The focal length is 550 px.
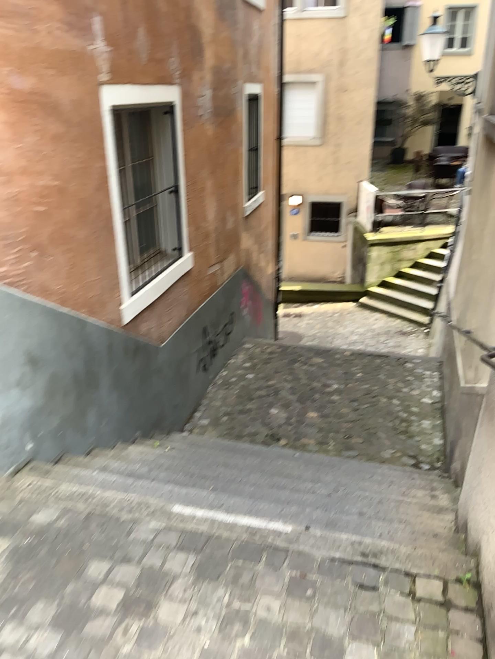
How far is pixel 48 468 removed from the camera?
9.24ft

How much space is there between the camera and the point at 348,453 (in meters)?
4.68

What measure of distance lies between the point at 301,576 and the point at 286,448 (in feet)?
9.27

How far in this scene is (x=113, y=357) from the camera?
3.71 m

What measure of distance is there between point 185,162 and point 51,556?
3.53 metres

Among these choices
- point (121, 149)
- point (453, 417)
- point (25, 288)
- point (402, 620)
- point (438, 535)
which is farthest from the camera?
point (453, 417)

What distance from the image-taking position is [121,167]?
3609 mm

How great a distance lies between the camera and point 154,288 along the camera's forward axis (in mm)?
4375

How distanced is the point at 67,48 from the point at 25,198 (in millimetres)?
873

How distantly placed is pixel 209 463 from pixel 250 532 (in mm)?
1473

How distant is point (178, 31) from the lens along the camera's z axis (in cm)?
434

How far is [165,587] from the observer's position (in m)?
1.85

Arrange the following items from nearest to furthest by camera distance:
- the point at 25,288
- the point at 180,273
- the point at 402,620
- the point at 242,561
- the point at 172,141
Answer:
the point at 402,620
the point at 242,561
the point at 25,288
the point at 172,141
the point at 180,273

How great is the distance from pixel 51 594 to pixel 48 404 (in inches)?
50.4

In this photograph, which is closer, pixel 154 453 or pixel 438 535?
pixel 438 535

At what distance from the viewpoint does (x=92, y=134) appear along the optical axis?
320 centimetres

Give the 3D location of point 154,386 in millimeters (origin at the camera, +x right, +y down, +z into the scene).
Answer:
(-753, 525, 4520)

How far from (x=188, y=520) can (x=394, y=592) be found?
842 mm

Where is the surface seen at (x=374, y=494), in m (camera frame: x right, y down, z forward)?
(0.73, 0.99, 3.17)

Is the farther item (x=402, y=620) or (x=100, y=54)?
(x=100, y=54)

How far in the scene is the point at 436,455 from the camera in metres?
4.49

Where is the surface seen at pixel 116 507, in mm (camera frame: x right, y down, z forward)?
(-544, 772, 2297)

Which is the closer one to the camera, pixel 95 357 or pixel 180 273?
pixel 95 357
